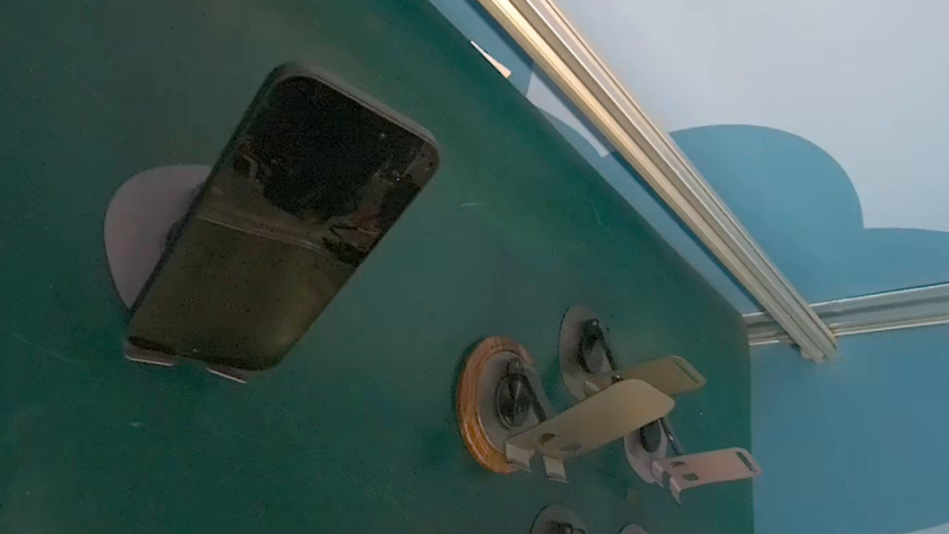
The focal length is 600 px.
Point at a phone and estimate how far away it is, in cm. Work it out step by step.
Location: (285, 226)
Endpoints: (196, 192), (345, 285)
Span in pixels = √((345 − 196)² + (285 − 192)²) = 176 px
Real span ≈ 6.8 cm
Depth = focal length × real span ÷ span in pixels = 600 × 6.8 ÷ 176 = 23.2 cm
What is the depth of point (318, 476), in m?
0.33
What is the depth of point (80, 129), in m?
0.28
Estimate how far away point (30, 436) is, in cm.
24.4
